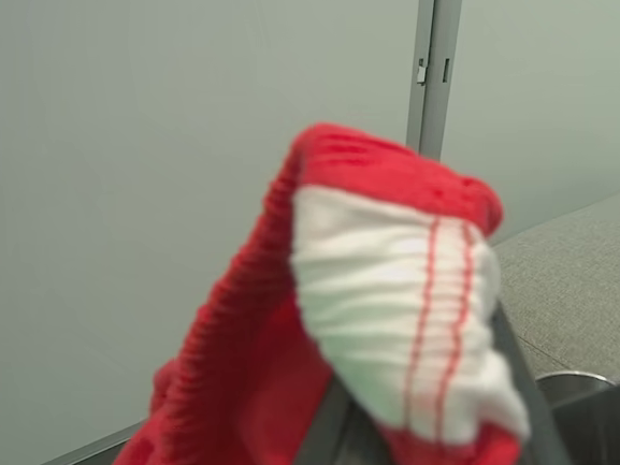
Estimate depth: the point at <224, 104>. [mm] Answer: It's roughly 579 mm from the lens.
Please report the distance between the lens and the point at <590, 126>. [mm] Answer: It's about 1010 mm away.
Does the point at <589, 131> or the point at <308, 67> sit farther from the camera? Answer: The point at <589, 131>, I'd say.
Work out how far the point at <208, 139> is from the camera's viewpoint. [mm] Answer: I'd estimate 588 mm.
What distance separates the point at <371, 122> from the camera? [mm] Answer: 694 mm, roughly.
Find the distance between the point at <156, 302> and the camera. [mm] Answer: It's 647 mm away.
